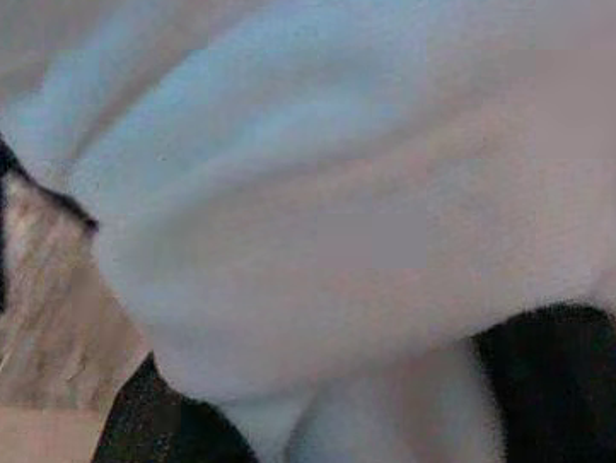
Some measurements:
The picture puts pixel [19, 87] at a depth of 64mm.
Pixel [608, 257] and pixel [110, 24] sit about 48mm from each other.
The straight-line distance between pixel [330, 62] and pixel [142, 460] is 38mm.
The distance between the camera and pixel [608, 257] comes out to 60mm.
